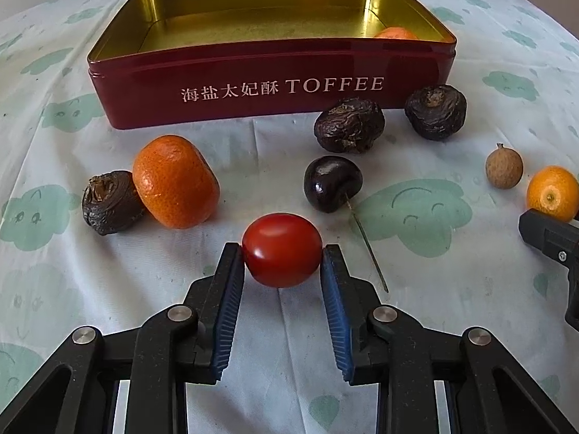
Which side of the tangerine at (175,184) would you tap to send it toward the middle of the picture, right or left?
Left.

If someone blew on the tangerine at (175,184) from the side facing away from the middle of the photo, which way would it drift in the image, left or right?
Right.

